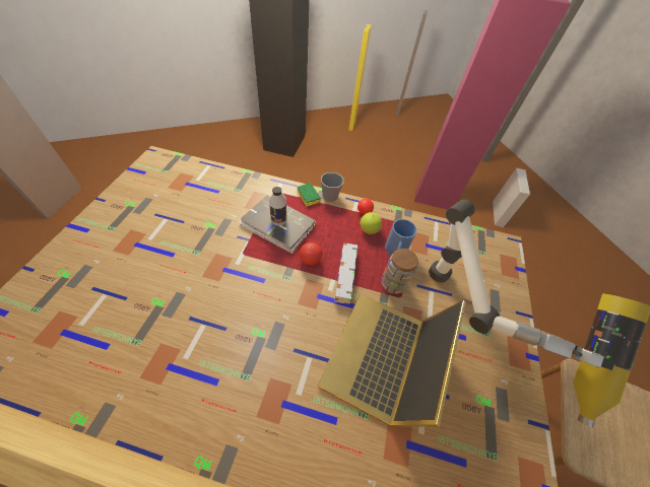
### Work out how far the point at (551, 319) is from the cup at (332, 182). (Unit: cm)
176.6 cm.

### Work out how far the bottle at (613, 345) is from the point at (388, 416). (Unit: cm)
54.3 cm.

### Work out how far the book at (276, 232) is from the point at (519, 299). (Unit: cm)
82.4 cm.

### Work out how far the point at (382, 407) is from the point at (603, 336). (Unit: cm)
54.7 cm.

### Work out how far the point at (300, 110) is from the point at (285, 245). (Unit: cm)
191.8 cm.

